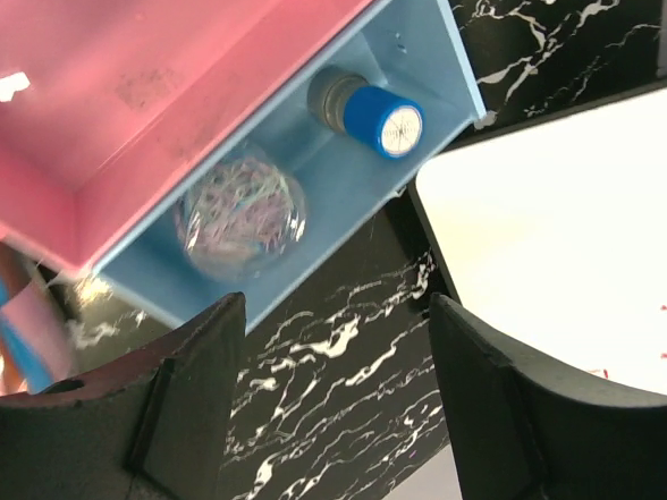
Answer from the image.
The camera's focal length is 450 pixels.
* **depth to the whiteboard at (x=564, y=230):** 27.9 cm.
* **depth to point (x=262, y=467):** 37.5 cm.
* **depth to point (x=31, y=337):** 19.5 cm.
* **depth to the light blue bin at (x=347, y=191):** 22.0 cm.
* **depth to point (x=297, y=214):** 21.8 cm.
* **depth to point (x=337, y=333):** 34.0 cm.
